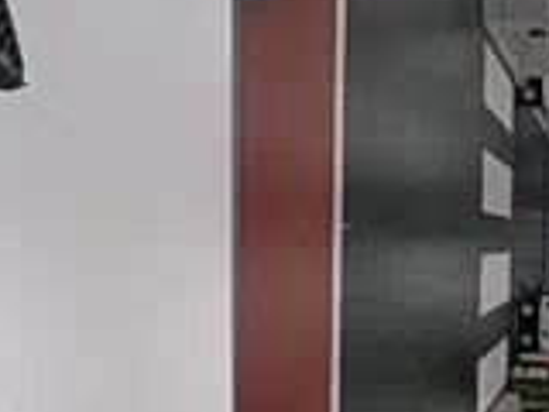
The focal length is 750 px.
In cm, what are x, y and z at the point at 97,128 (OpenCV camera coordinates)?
(-9.8, -4.2, 43.0)

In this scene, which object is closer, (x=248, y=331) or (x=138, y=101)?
(x=138, y=101)

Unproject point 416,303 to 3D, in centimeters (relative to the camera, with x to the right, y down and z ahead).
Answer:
(87.0, 59.7, 446.7)

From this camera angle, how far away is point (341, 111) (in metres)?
3.289

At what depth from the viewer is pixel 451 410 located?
5.383m

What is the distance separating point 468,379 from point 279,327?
3.815 metres

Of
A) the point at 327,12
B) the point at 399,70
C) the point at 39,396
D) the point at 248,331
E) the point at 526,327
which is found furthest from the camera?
the point at 526,327

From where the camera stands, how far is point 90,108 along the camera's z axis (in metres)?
0.424

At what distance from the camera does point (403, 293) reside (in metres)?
4.193

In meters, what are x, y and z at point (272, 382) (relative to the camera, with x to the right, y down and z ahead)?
(-0.004, 0.649, 2.694)

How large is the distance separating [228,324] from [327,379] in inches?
105.75

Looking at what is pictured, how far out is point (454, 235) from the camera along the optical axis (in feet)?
17.845

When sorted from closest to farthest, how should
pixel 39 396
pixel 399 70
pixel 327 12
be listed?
pixel 39 396 < pixel 327 12 < pixel 399 70

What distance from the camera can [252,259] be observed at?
253.9 centimetres

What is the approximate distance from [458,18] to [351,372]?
3205 millimetres

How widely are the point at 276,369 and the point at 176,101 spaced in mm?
2315

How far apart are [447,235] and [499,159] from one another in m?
2.343

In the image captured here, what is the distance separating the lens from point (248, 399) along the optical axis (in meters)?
2.534

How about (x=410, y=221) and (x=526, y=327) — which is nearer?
(x=410, y=221)

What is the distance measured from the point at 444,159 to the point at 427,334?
121.8cm

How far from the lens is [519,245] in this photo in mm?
8943

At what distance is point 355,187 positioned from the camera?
344.2 centimetres

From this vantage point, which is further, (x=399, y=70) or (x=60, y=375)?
(x=399, y=70)
